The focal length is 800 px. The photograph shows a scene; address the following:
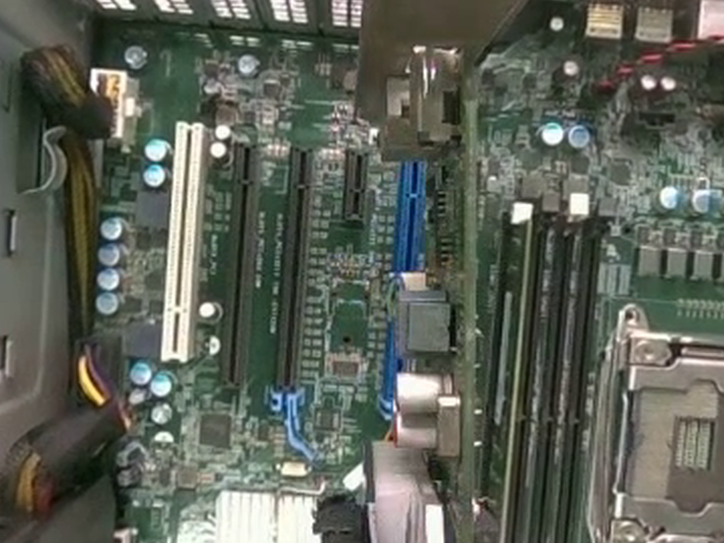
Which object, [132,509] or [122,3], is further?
[132,509]

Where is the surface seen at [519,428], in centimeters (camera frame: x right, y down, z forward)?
(5.9, 6.0, 29.8)

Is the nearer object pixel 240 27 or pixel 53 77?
pixel 53 77

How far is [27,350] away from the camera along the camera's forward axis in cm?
25.7

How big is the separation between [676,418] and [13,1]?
0.27 meters

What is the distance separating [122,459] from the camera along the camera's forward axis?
0.947 ft

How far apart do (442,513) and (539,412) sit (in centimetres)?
17.9

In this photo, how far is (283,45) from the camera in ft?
0.97

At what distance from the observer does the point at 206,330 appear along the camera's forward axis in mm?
296

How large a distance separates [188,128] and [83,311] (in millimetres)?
77

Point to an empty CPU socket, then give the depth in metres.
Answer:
(694, 439), 0.300 metres

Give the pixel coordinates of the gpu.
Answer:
(408, 406)

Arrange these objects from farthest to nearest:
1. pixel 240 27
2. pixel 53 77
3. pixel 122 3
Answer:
pixel 240 27
pixel 122 3
pixel 53 77

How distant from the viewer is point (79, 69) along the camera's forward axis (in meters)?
0.23

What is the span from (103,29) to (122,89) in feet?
0.12

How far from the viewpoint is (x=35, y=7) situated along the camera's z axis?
0.24 meters

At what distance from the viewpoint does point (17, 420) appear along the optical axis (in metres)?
0.25

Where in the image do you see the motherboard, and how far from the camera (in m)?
(263, 309), 0.298 m

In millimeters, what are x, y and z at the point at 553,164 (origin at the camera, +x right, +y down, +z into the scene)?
(72, -40, 299)

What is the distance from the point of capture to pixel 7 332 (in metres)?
0.24
